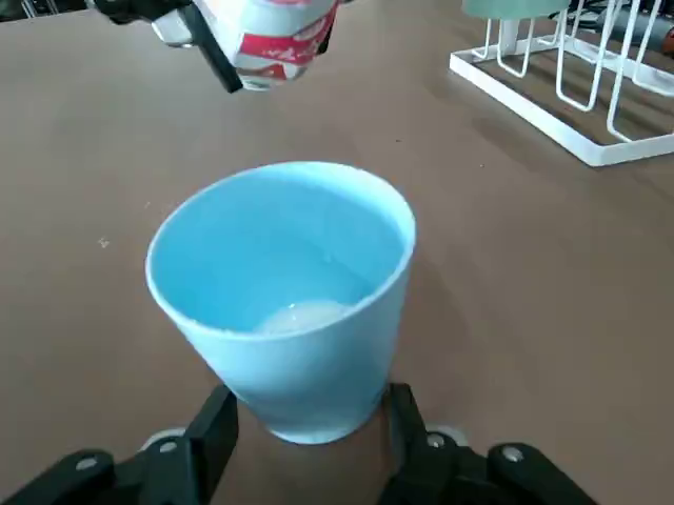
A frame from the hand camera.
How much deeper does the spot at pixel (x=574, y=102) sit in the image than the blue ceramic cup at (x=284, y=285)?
165 millimetres.
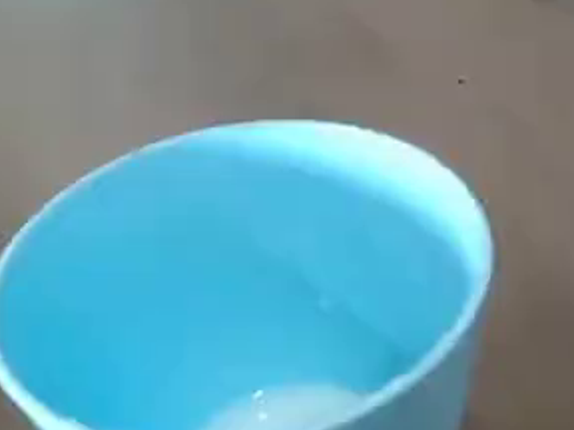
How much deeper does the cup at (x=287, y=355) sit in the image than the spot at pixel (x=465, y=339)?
67 millimetres.
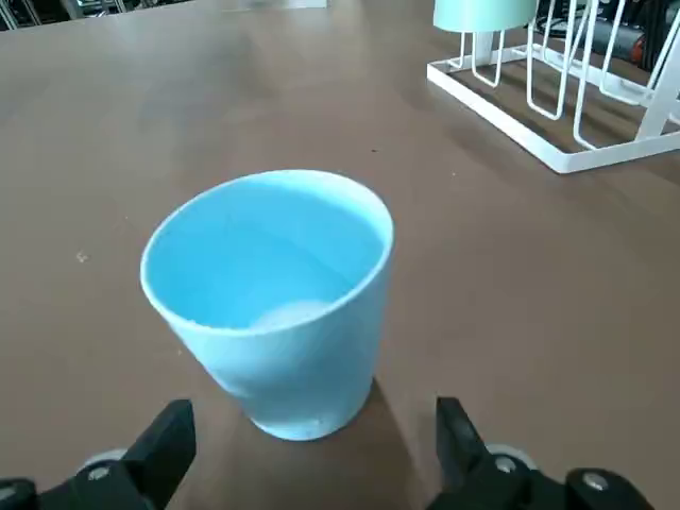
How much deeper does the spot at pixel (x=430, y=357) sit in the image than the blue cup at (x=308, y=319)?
83 millimetres.
